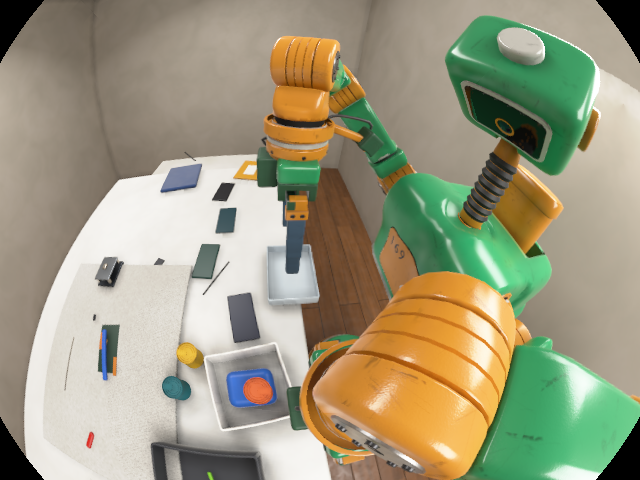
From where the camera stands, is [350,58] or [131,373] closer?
[131,373]

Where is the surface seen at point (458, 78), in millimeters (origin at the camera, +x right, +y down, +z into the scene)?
(132, -154, 141)

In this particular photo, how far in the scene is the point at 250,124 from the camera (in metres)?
2.118

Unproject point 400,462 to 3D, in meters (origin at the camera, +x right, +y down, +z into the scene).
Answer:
(0.019, 0.054, 0.031)

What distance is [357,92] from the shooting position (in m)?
0.297

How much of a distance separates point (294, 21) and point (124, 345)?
2.580 metres

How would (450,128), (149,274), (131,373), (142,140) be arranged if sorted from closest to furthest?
(131,373), (149,274), (450,128), (142,140)

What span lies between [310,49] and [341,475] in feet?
4.734

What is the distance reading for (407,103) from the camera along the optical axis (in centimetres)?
116.6

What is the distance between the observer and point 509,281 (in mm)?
188

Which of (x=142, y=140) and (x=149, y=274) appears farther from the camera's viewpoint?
(x=142, y=140)

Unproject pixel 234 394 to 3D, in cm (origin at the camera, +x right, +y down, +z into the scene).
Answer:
(-16.4, 29.7, 32.9)

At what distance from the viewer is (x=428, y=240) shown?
26.9cm

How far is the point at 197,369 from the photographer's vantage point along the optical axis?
0.382 meters

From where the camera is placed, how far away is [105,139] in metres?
1.619

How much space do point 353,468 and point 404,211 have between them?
126.9 cm

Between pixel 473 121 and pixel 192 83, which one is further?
pixel 192 83

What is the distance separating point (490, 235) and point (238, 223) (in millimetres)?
707

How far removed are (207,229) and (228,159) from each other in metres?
1.015

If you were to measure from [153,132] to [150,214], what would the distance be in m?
2.077

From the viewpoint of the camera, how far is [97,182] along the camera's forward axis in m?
1.625

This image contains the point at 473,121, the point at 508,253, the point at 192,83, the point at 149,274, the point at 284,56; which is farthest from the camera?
the point at 192,83

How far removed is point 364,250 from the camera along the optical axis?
5.835 ft
